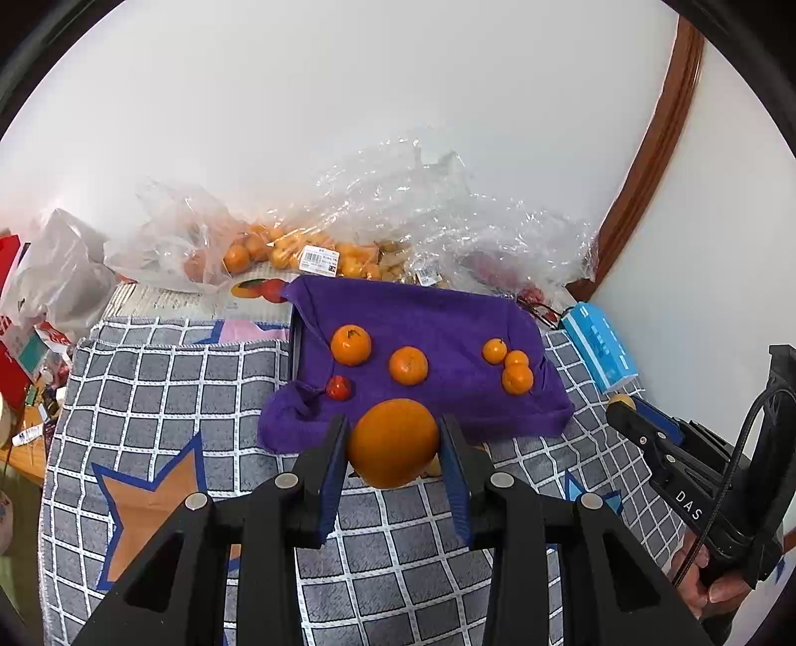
By true physical size, the smaller of the orange seen at (393, 440) and the blue tissue pack is the orange.
Relative to the orange seen at (393, 440), the blue tissue pack is on the right in the image.
For the blue tissue pack to get to the purple towel seen at (448, 324), it must be dragged across the image to the left.
Sliding the orange seen at (393, 440) over to the purple towel seen at (448, 324) would move it in the image in this vertical direction: up.
the blue tissue pack is the destination; in depth from the camera, the orange seen at (393, 440) goes farther
